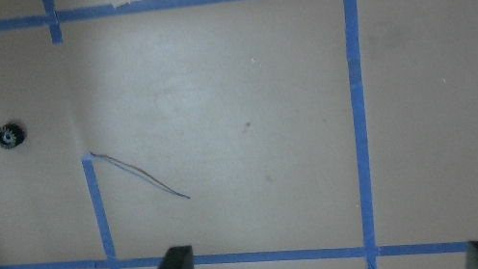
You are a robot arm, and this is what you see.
how far forward must the claw go to be level with the small black toothed bearing gear
(Unit: inches) Leave out the unit.
Answer:
9.5
Estimate how far the small black toothed bearing gear sits to the left or right of the gripper tips. (Unit: inches) Leave out the unit. Count right as positive.
Answer:
-10.5
